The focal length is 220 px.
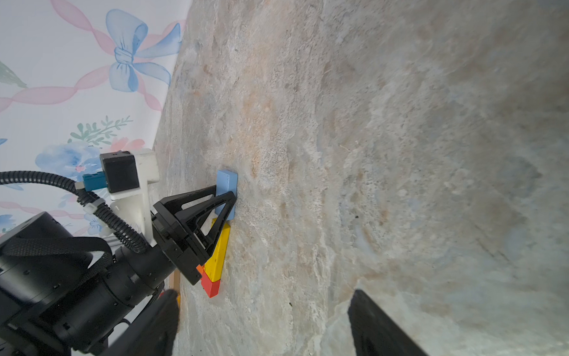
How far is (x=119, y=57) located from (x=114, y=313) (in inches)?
15.75

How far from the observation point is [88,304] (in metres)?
0.187

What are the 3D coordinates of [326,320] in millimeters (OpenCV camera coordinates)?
(39, 128, 213)

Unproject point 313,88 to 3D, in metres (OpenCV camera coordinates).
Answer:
(0.026, -0.079, 0.209)

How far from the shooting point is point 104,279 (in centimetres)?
19.7

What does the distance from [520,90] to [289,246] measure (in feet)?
0.655

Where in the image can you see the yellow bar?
(220, 250)

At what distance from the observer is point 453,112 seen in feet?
0.475

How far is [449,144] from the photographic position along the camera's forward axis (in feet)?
0.481

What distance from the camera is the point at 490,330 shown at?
0.139 metres

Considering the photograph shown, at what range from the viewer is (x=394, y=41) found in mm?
163

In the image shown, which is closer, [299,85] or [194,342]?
[299,85]

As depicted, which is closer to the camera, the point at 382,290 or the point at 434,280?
the point at 434,280

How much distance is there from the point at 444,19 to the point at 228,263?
1.092ft

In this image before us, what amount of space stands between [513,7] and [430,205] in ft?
0.353

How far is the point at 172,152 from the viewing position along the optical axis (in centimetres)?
44.0

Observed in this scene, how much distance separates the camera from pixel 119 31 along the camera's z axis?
1.140ft
